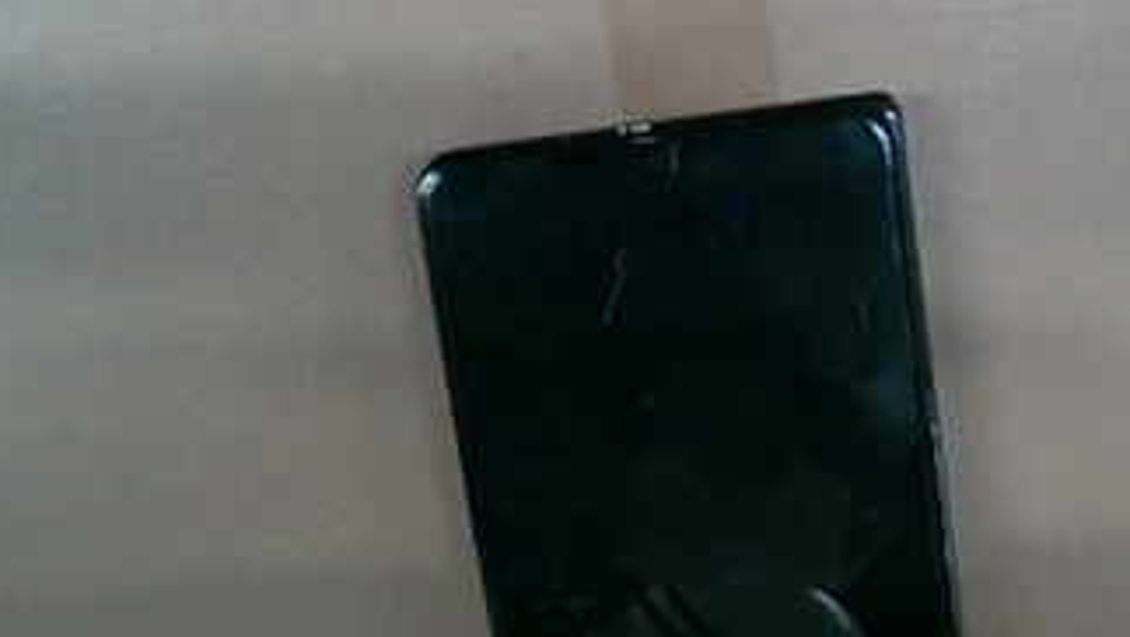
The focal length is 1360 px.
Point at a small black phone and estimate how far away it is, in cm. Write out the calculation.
Pixel: (683, 327)
Edges: (494, 633), (953, 577)
Size in the image = √((953 - 494)² + (633 - 577)²) = 462 px
Actual size ≈ 6.8 cm
Depth = focal length × actual size / size in the image = 1360 × 6.8 / 462 = 20.0 cm
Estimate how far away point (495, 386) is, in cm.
19.4
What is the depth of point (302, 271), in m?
0.202
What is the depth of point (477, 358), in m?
0.193
